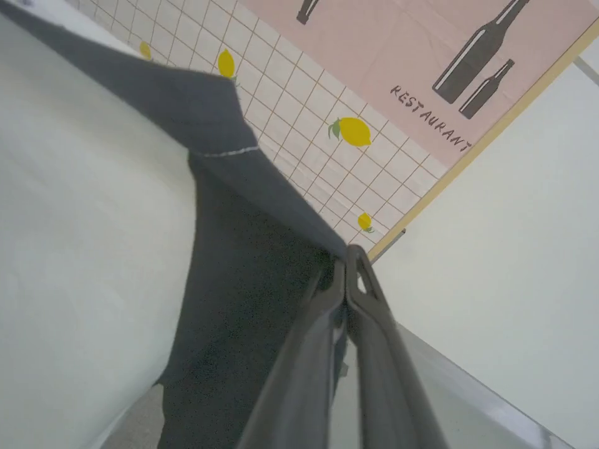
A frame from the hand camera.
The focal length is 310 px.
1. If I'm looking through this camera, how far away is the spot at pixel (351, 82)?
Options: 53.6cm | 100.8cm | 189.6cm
53.6cm
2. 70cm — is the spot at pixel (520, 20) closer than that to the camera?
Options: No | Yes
Yes
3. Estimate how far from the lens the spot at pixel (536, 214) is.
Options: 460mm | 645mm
645mm
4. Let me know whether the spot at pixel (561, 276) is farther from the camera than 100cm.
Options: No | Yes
No
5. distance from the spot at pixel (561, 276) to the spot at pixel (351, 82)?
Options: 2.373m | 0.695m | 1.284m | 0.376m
0.695m
